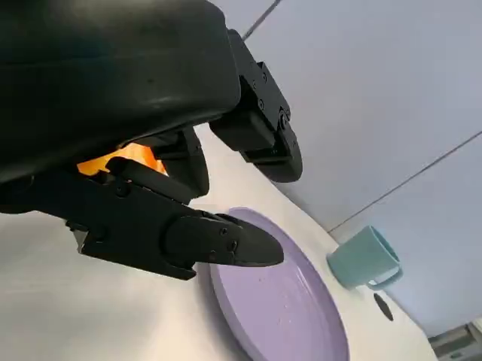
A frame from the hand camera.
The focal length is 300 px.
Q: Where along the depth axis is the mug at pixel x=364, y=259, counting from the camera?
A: 46.7 centimeters.
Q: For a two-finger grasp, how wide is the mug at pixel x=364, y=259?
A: 10.5 centimeters.
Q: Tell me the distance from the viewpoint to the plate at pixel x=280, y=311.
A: 31.1 centimeters.
